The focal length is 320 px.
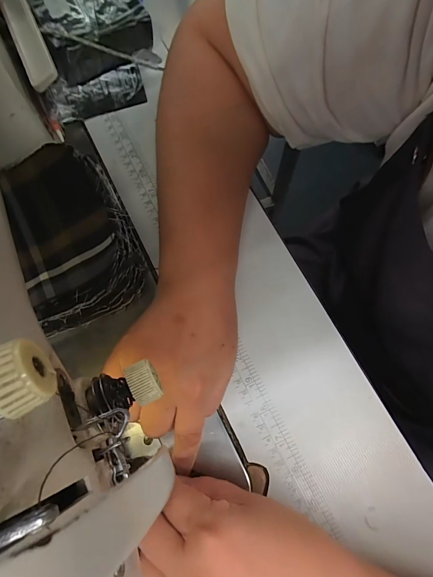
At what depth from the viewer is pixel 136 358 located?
0.214m

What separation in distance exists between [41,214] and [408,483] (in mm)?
351

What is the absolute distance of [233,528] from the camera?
15.9cm

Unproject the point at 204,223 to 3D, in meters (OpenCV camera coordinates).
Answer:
(-0.010, -0.046, 0.252)

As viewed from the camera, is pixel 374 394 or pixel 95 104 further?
pixel 95 104

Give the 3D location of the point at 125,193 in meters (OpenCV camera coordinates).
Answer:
(-0.091, -0.089, 0.322)

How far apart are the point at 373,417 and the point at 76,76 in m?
0.403

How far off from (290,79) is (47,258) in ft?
0.717

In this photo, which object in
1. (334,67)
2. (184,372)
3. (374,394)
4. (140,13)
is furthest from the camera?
(140,13)

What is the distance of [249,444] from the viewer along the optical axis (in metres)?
0.243

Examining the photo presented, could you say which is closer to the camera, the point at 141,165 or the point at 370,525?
the point at 370,525

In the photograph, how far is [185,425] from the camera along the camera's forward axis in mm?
211

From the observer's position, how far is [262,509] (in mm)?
179

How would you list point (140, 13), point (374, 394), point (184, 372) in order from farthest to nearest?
point (140, 13)
point (374, 394)
point (184, 372)

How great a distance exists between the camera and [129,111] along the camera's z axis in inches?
14.14

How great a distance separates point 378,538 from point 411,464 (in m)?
0.060

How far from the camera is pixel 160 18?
0.757 meters

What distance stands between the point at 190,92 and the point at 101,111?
13.5cm

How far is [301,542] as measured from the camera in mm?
163

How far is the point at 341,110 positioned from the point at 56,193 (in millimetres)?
220

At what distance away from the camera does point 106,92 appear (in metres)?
0.345

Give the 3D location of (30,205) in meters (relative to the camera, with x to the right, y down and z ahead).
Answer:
(-0.146, -0.062, 0.253)
